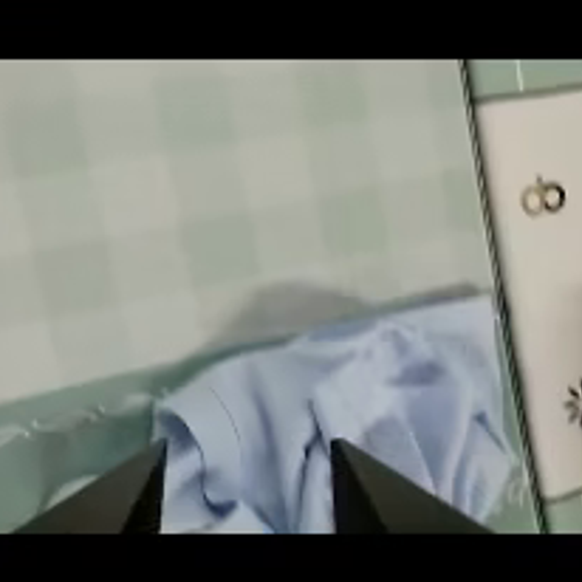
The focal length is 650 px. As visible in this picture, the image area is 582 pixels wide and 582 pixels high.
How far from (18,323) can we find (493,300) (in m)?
0.30

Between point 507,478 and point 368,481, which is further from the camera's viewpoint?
point 507,478

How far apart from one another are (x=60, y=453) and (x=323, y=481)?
14.9 cm

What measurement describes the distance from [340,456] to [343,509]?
15 millimetres

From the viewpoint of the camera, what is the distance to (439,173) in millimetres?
430

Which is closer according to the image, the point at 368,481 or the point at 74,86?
the point at 368,481

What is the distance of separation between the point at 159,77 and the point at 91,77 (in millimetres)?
38

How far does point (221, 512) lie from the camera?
35.1 centimetres

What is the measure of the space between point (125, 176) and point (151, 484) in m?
0.24

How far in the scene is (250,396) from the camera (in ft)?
1.18

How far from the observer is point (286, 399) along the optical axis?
0.36 metres

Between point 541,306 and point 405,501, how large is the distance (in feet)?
1.11

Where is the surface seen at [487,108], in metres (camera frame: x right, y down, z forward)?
(0.127, -0.118, 0.441)

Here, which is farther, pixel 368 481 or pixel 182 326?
pixel 182 326

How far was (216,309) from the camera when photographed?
0.38 meters

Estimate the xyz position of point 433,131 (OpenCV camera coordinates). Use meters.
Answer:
(0.091, -0.102, 0.430)

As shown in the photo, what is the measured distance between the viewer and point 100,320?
0.36m

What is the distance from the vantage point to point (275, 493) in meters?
0.35

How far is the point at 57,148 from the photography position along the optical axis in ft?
1.18

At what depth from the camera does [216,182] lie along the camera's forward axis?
38.6 cm

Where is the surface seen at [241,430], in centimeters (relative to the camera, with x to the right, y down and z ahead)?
(-2.7, 7.8, 35.5)
